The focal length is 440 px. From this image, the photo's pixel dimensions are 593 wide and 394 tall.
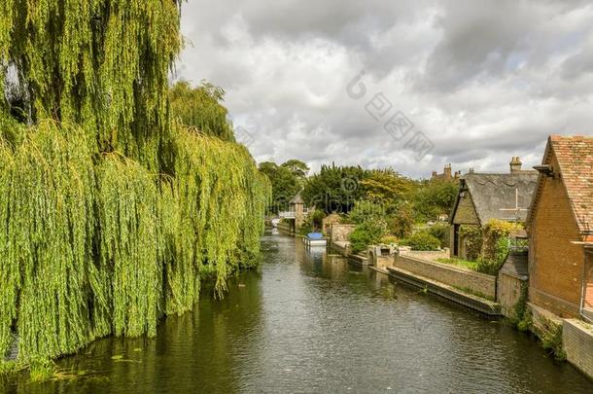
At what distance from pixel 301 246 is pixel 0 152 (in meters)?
43.6

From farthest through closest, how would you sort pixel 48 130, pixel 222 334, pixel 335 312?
1. pixel 335 312
2. pixel 222 334
3. pixel 48 130

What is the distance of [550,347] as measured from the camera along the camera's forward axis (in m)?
13.2

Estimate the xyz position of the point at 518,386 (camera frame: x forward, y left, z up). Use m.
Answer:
(11.02, -5.57, -4.76)

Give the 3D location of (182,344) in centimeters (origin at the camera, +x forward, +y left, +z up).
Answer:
(1359, 354, -457)

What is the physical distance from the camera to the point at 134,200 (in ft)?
39.3

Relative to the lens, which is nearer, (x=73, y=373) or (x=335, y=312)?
(x=73, y=373)

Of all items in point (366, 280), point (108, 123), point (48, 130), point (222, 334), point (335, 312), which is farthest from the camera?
point (366, 280)

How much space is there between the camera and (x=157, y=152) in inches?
569

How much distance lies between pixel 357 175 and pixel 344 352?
165 feet

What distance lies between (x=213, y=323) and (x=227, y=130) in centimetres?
1111

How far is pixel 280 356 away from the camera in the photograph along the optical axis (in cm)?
1296

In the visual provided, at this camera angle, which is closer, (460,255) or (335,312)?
(335,312)

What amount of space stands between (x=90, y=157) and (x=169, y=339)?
6167 mm

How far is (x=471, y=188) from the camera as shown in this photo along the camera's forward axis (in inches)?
1125

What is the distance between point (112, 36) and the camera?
12266 mm

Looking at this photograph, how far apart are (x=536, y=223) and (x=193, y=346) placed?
12708mm

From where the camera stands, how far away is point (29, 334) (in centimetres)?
1018

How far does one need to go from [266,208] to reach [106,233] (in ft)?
55.7

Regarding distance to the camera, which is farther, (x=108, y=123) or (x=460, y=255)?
(x=460, y=255)

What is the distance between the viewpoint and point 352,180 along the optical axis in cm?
6216

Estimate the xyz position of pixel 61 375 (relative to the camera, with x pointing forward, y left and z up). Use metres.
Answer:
(10.60, 5.67, -4.30)

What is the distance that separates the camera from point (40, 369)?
1026 cm
